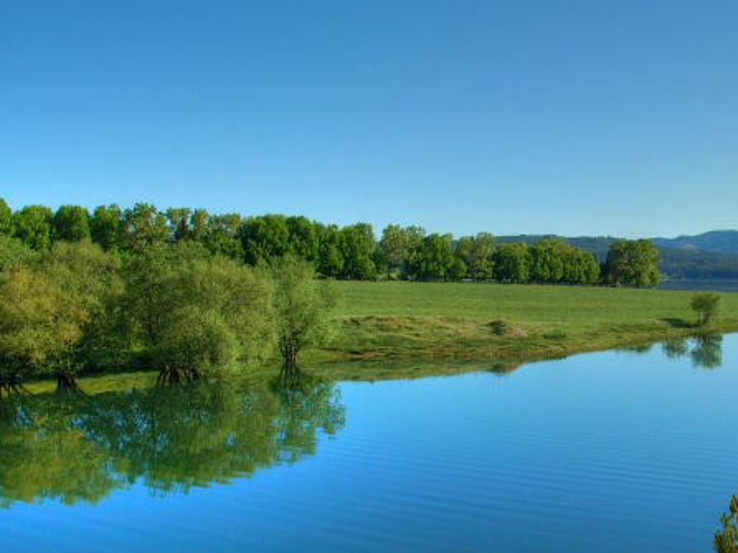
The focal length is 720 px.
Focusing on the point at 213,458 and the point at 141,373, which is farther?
the point at 141,373

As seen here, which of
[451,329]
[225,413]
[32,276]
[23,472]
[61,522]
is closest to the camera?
[61,522]

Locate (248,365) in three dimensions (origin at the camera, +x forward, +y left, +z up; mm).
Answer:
(49297, 7621, -5972)

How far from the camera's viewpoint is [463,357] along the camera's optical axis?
5656cm

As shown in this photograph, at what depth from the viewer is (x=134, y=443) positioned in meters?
30.4

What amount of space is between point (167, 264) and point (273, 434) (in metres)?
21.8

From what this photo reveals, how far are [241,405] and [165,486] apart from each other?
15.2m

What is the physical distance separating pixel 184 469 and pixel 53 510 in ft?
15.6

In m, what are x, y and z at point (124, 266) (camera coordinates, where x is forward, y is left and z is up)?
(53.36, 16.06, 0.40)

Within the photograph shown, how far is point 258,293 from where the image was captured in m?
49.2

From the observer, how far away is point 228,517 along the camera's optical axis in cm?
1959

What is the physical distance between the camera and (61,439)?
3166 centimetres

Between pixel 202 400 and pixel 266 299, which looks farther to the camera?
pixel 266 299

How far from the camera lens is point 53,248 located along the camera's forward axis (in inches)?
2225

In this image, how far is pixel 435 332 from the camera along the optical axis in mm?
64923

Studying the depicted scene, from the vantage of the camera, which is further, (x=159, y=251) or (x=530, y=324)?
(x=530, y=324)

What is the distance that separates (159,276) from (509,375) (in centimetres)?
2260

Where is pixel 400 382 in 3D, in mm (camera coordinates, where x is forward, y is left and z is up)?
(44411, -1997, -6516)

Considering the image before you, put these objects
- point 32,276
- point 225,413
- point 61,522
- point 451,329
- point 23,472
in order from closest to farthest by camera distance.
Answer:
point 61,522 < point 23,472 < point 225,413 < point 32,276 < point 451,329

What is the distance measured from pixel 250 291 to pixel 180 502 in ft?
92.1

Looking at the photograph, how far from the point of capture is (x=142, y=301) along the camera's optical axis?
1898 inches

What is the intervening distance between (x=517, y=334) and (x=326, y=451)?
42.3 meters

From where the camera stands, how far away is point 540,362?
5322cm
